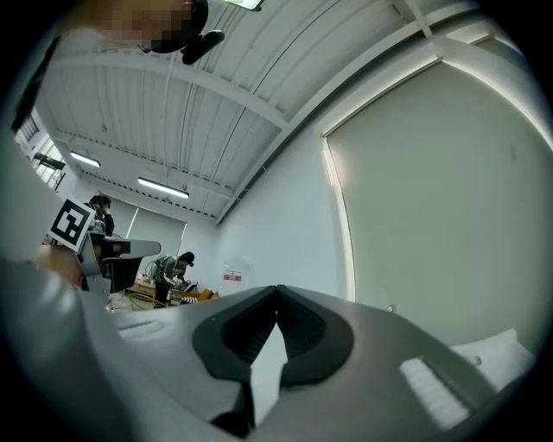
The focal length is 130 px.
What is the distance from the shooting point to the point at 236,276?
1262 millimetres

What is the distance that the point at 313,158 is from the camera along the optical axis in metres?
1.002

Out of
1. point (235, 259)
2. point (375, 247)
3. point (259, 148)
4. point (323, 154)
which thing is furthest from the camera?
point (259, 148)

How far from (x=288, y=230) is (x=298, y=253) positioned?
22.5cm

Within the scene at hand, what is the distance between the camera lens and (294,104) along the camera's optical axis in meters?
1.100

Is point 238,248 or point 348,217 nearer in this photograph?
point 348,217

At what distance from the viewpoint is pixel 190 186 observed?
2486mm

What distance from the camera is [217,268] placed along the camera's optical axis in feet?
8.931

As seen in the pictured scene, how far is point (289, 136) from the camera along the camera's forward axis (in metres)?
1.471

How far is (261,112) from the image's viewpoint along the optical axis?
42.84 inches

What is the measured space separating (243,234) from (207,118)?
1605 millimetres

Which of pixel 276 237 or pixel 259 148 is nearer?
pixel 276 237

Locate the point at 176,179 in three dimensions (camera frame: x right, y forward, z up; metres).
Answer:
(-1.892, 1.968, 0.766)

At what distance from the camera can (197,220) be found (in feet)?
11.793

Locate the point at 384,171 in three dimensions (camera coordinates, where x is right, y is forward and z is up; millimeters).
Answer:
(598, 607, 285)

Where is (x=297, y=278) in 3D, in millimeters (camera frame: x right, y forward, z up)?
(113, 789, -368)

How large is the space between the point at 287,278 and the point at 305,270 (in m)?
0.180

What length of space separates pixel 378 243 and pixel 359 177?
437 mm

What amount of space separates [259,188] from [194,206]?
100.90 inches

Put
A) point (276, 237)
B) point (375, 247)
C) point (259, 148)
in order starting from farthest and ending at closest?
point (259, 148) → point (276, 237) → point (375, 247)

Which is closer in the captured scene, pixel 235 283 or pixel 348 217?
pixel 348 217

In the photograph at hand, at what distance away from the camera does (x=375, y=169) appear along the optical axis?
2.146 ft

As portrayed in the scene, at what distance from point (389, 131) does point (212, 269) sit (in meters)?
4.171
